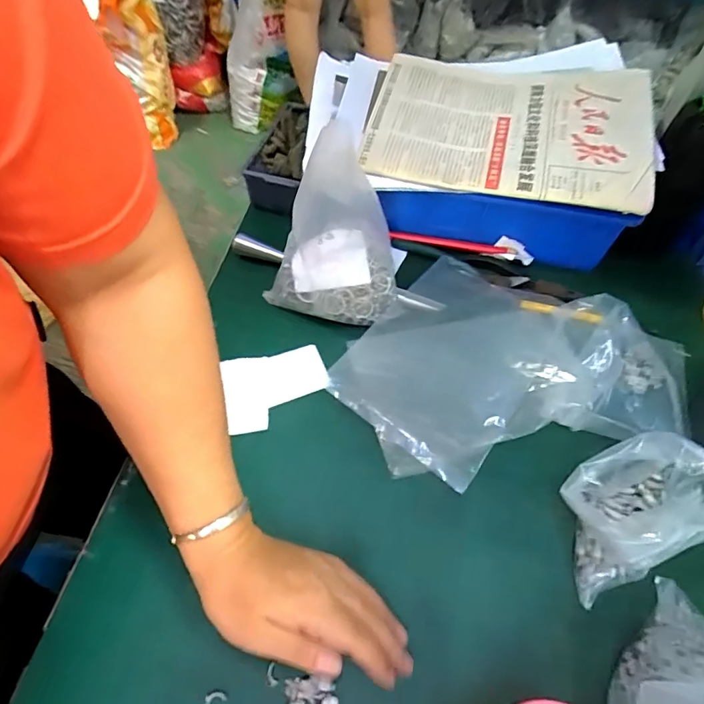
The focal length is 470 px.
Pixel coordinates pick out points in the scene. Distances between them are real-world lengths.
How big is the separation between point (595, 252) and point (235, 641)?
1.517 ft

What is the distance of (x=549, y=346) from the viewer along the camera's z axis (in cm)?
43.0

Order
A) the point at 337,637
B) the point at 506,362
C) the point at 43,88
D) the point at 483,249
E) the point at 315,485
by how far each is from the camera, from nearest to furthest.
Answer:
the point at 43,88, the point at 337,637, the point at 315,485, the point at 506,362, the point at 483,249

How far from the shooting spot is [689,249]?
499 millimetres

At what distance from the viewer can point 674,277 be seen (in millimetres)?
505

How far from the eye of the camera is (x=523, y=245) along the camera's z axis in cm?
49.6

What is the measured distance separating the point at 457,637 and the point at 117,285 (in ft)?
1.037

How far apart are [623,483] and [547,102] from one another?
0.371m

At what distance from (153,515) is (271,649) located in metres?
0.145

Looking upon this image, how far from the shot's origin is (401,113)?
48.7 centimetres

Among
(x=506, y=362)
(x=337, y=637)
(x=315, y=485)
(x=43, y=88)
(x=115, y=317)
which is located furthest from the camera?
(x=506, y=362)

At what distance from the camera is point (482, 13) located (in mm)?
1747

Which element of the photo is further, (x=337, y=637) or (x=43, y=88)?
(x=337, y=637)

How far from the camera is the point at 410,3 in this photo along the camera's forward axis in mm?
2019

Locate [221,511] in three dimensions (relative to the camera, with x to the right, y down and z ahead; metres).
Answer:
(-0.082, 0.100, 0.296)

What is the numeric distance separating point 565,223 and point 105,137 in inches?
15.65

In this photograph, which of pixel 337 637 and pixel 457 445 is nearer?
pixel 337 637

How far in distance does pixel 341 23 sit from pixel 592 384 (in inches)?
94.01

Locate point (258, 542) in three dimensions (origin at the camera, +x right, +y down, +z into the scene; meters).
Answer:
(-0.062, 0.127, 0.314)

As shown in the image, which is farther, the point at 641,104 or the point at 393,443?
the point at 641,104

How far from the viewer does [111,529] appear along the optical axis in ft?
1.202

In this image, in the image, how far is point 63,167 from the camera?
0.627 ft

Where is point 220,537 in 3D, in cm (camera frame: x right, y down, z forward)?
(-8.3, 11.7, 29.6)
